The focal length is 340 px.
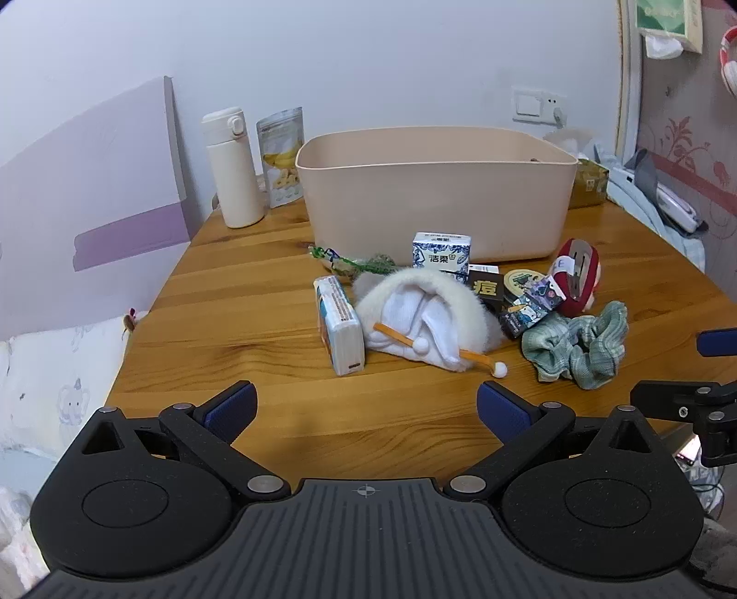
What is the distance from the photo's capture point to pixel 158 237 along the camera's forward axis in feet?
2.194

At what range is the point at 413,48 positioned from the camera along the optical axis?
60.2cm

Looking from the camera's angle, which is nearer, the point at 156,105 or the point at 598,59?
the point at 156,105

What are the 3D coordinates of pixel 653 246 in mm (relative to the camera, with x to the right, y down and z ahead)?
(431, -84, 379)

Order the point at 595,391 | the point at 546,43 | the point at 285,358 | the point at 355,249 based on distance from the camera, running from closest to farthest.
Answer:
the point at 595,391
the point at 285,358
the point at 355,249
the point at 546,43

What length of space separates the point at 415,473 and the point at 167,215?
720 mm

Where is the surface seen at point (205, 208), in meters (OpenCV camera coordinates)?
(-0.392, -0.227, 0.750)

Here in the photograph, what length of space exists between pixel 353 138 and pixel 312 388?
348 millimetres

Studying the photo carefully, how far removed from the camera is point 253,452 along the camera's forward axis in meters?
0.208

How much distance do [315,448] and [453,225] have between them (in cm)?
23.2

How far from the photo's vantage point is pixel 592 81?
2.137ft

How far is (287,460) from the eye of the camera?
20.2cm

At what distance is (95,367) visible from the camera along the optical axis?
2.043ft

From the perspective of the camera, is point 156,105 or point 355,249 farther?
point 156,105

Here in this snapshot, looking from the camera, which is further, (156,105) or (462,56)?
(462,56)

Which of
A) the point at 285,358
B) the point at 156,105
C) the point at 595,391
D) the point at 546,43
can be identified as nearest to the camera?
the point at 595,391

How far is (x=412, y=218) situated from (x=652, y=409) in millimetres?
250

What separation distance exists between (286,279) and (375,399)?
0.189m

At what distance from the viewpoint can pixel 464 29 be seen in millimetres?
577

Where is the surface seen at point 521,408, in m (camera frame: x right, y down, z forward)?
(0.052, 0.036, 0.104)

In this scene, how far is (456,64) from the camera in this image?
63.2 centimetres

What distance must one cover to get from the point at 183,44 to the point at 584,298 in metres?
0.855

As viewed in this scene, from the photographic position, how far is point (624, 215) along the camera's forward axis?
464 mm
